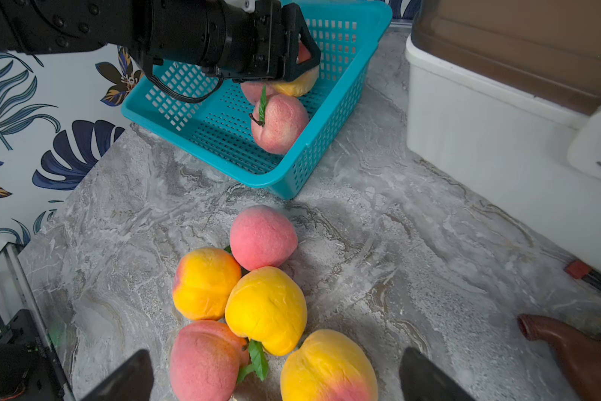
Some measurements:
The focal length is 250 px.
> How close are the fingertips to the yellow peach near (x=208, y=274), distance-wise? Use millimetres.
about 192 millimetres
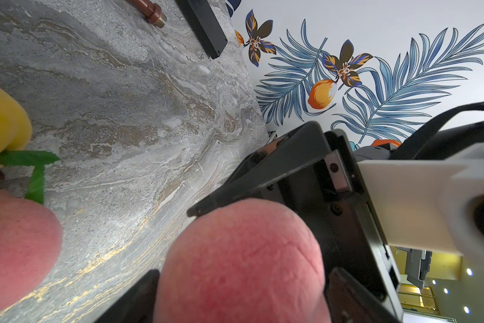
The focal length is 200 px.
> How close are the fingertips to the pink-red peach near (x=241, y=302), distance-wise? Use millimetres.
about 31 millimetres
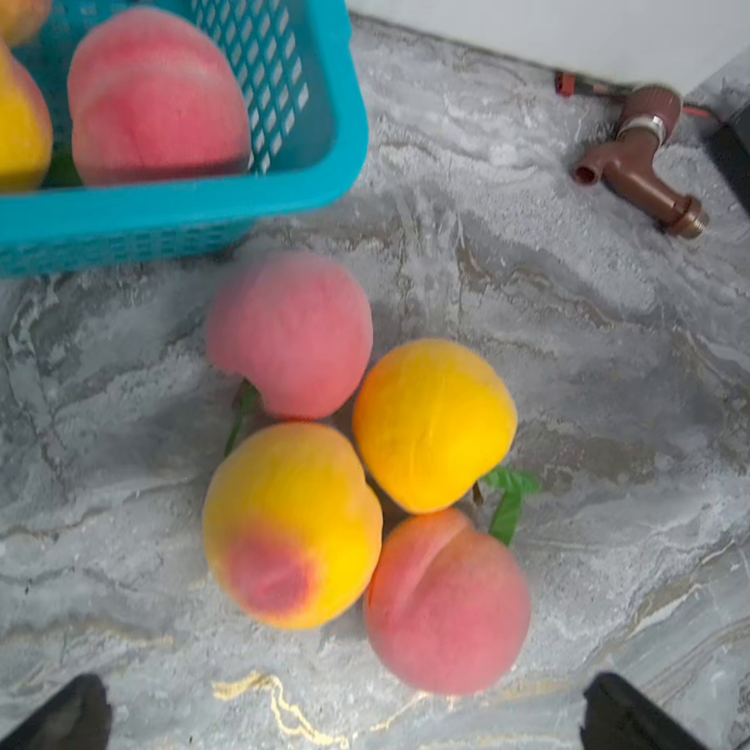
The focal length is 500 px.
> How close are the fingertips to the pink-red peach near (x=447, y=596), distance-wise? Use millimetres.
about 119 millimetres
